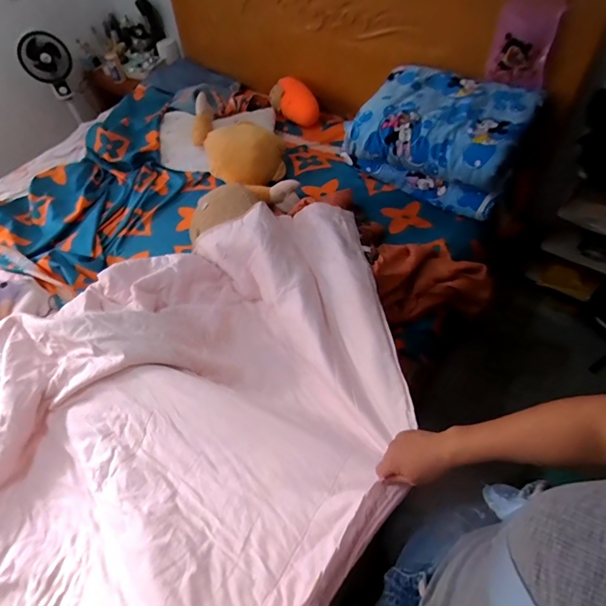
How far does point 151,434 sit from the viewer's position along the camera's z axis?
79.7 cm

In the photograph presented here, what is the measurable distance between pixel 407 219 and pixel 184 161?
915 mm

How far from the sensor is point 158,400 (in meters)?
0.816

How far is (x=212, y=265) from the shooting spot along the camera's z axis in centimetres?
124.1

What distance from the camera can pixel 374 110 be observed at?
1284mm

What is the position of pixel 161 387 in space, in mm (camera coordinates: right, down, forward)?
(-290, 173, 822)

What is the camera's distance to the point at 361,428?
2.416 ft

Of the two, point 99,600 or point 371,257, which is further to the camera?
point 371,257

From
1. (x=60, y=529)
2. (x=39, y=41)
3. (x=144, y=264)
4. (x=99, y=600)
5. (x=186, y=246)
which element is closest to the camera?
(x=99, y=600)

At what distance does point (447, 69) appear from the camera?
5.162ft

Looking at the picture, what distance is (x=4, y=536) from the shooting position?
2.645 feet

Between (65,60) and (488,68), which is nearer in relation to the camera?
(488,68)

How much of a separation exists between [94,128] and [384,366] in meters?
1.640

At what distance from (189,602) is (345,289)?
2.103 ft

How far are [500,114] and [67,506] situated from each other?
1.578 metres

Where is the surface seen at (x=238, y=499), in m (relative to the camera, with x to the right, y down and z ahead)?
(-0.111, 0.339, 0.693)

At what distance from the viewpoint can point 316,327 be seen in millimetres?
897

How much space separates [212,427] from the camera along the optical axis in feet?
2.522

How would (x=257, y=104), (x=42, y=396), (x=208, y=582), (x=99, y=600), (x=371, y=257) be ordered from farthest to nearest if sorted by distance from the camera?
(x=257, y=104), (x=371, y=257), (x=42, y=396), (x=99, y=600), (x=208, y=582)

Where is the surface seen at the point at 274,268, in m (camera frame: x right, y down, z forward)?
(-0.071, -0.087, 1.017)

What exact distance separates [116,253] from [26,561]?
3.039 ft

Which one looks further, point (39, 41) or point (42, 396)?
point (39, 41)

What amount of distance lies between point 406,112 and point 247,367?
37.64 inches
